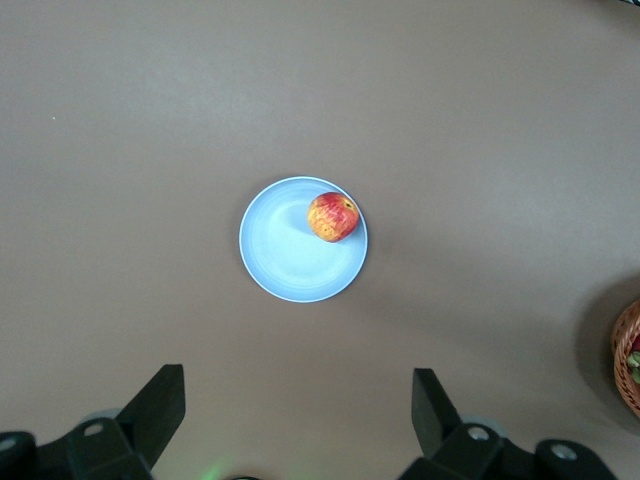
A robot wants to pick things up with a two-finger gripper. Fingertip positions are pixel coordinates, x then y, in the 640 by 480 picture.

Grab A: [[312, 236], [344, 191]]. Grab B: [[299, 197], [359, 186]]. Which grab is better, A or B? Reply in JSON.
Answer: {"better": "A", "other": "slips"}

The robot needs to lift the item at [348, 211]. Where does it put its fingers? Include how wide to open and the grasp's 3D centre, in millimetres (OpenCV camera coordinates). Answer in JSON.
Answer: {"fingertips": [[303, 221], [363, 211]], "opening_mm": 90, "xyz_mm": [15, -41, 574]}

